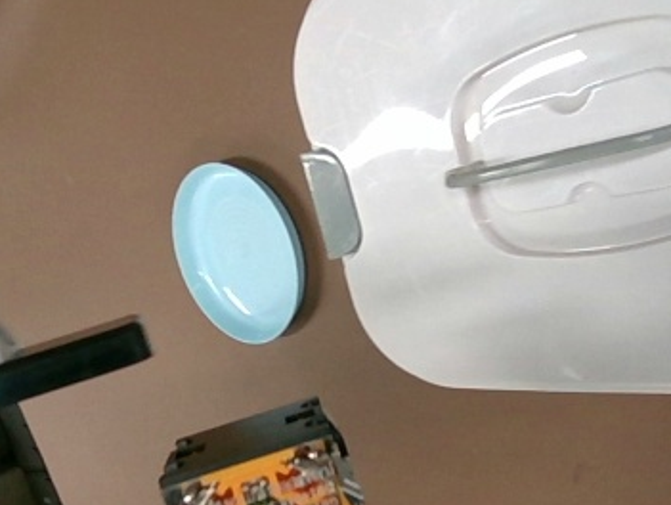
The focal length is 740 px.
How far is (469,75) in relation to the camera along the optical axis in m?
0.364

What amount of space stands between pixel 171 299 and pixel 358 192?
496 mm

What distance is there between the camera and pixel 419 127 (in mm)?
390

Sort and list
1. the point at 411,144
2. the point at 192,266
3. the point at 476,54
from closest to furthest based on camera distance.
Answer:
the point at 476,54 < the point at 411,144 < the point at 192,266

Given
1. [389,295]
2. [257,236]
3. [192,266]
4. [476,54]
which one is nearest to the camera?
[476,54]

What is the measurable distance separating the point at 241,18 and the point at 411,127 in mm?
332

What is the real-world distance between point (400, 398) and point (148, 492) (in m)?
0.566

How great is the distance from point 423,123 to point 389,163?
33 mm

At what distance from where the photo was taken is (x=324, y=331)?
2.304 ft

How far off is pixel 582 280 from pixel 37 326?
99.4cm

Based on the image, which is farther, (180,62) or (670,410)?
(180,62)

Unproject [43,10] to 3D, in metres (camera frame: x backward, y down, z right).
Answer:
(-0.886, -0.283, -0.344)

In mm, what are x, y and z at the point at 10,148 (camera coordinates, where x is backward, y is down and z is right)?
(-1037, -144, -452)

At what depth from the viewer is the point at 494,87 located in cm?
35.6

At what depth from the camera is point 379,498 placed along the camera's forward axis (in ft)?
2.333

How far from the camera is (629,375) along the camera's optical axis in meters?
0.352

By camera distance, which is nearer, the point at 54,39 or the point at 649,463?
the point at 649,463

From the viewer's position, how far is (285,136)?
0.669 meters

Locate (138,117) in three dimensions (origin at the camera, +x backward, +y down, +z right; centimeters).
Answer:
(-81.5, -14.6, -21.4)

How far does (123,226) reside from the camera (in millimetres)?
898

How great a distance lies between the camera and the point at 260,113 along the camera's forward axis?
2.247ft

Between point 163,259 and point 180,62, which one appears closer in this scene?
point 180,62

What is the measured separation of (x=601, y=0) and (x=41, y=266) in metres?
0.946
